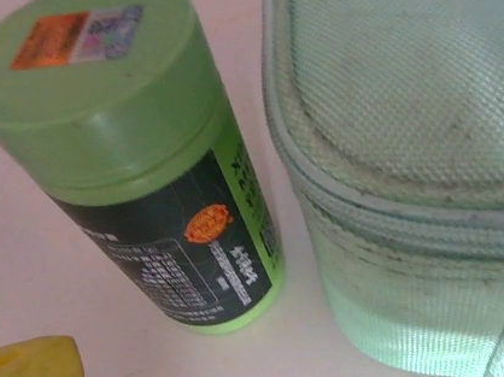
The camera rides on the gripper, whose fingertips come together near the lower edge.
**Question:** whats the distance to the large mint-green case @ 492,122 from the gripper fingers
A) 4.0 inches B) 2.3 inches C) 7.2 inches D) 1.3 inches
**Answer:** B

**Question:** How far above or below the gripper's pointing line is the green-lidded canister @ 142,158 in the wrist camera image?
A) up by 1.4 inches B) down by 1.4 inches
**Answer:** A

**Question:** How far to the left or right of where the gripper is pointing is the green-lidded canister @ 142,158?
A) left by 1.4 inches B) right by 1.4 inches
**Answer:** A

